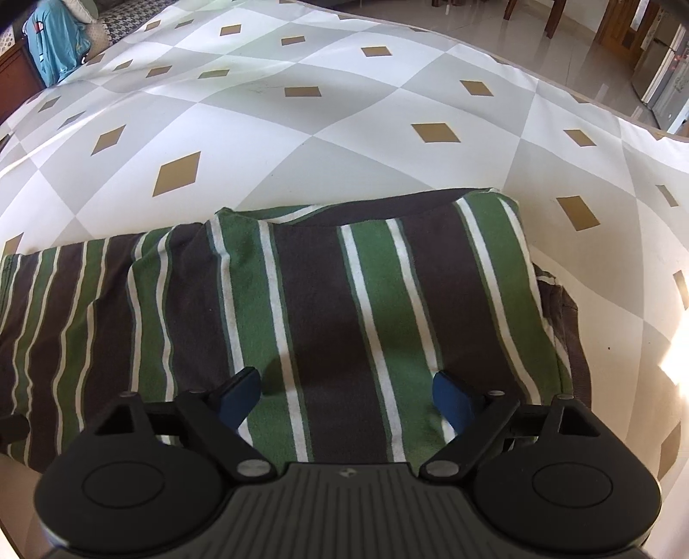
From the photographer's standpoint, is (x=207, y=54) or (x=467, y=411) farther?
(x=207, y=54)

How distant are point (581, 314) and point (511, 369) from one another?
0.419 feet

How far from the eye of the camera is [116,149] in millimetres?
274

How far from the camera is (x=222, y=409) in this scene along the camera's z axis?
9.7cm

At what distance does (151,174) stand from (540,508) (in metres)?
0.345

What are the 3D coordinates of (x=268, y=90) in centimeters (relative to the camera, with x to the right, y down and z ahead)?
(-9.7, -25.8, 32.7)

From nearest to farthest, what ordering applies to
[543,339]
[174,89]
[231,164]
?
[543,339] → [231,164] → [174,89]

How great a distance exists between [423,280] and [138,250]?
18.6cm

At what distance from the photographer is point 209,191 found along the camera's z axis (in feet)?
0.783

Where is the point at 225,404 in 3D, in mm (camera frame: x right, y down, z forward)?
(-41, 36, 99)

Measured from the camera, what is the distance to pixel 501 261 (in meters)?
0.146

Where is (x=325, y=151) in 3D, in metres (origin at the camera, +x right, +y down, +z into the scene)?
(-0.018, -0.127, 0.255)

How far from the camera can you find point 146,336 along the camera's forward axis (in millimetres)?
169

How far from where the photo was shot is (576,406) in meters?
0.073

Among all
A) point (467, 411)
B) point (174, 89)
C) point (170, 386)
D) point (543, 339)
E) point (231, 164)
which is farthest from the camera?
point (174, 89)

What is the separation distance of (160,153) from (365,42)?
40.2cm

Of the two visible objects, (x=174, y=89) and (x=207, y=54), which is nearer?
(x=174, y=89)

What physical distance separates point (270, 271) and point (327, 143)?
0.502 ft

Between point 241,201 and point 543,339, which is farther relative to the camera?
point 241,201

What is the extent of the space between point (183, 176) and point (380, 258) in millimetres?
208

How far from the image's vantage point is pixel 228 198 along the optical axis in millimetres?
235

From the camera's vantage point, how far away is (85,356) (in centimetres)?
16.5

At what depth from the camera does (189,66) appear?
413 millimetres
